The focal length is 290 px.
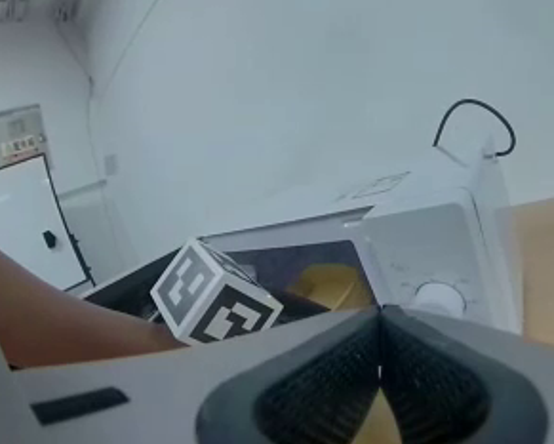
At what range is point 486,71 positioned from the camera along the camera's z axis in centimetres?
48.0

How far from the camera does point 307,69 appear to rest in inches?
32.07

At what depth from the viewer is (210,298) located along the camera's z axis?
0.234m

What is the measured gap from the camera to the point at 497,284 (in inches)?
6.93

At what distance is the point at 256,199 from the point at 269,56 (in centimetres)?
55.2

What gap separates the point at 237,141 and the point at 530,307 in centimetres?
108.7

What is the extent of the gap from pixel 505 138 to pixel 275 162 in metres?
0.766

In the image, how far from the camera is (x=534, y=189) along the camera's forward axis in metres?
0.513

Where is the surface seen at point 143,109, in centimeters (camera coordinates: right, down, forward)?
(-78.7, -59.2, 161.1)

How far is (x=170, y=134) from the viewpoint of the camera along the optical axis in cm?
148.3

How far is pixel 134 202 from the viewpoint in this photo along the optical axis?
2131 mm

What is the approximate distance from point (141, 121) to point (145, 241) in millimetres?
913

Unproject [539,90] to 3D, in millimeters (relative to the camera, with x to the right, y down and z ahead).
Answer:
(571, -282, 412)

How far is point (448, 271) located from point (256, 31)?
1013 mm

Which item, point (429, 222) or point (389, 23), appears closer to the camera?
point (429, 222)

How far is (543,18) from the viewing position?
1.100 ft

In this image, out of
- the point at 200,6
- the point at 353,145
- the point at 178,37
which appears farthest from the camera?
the point at 178,37

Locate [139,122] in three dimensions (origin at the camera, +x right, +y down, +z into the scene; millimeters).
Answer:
(-837, -541, 1696)

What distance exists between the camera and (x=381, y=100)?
0.694m

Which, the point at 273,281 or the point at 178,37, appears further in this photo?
the point at 178,37

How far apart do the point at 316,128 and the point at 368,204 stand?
27.25 inches

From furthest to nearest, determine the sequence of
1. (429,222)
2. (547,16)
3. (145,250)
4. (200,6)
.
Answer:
(145,250), (200,6), (547,16), (429,222)

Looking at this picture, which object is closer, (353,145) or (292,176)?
(353,145)
